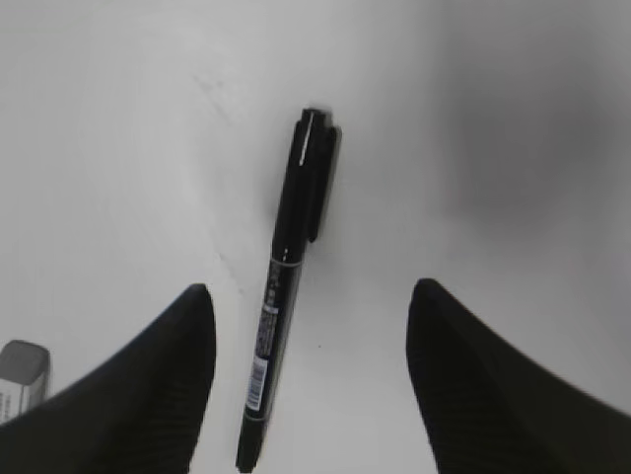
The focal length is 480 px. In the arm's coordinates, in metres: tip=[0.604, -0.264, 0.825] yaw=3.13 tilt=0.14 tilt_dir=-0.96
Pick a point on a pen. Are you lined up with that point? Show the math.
Pen: pixel (308, 175)
Going straight down, the gripper lands at: (321, 252)
Gap right in the picture ≈ -0.003 m
Gap up in the picture ≈ 0.028 m
Picture right, in the arm's axes = (cos(yaw), sin(yaw)) = (cos(3.13), sin(3.13)) = (-1.000, 0.012)
Picture up, in the arm's axes = (-sin(yaw), cos(yaw)) = (-0.012, -1.000)
Move = gap right × picture right + gap up × picture up = -0.003 × (-1.000, 0.012) + 0.028 × (-0.012, -1.000) = (0.003, -0.028) m
Goal = tip + move = (0.604, -0.264) + (0.003, -0.028) = (0.607, -0.292) m
Length of the move = √(0.003² + (-0.028)²) = 0.028 m
Lined up (within 0.02 m)? 0.028 ≥ 0.02, so no
